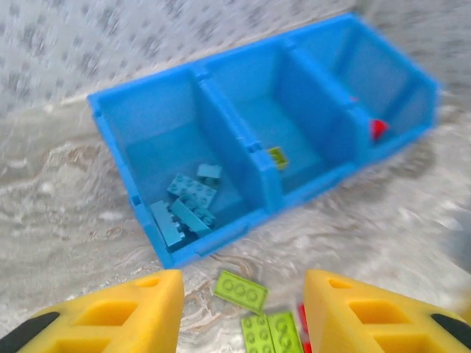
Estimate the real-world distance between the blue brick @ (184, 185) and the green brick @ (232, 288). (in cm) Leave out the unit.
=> 15.4
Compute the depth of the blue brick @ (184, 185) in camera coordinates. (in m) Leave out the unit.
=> 0.412
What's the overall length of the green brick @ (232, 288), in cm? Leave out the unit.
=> 6.4
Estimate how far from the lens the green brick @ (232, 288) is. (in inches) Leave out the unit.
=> 14.2
